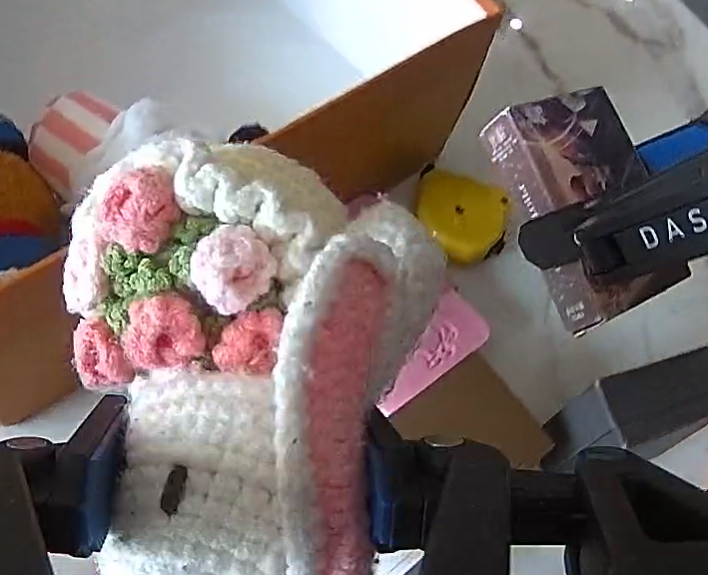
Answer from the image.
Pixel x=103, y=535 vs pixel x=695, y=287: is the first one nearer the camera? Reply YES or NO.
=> YES
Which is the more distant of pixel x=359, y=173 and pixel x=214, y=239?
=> Pixel x=359, y=173
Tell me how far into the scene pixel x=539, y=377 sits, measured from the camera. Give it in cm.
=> 36.9cm
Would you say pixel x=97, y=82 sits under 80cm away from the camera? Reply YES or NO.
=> YES
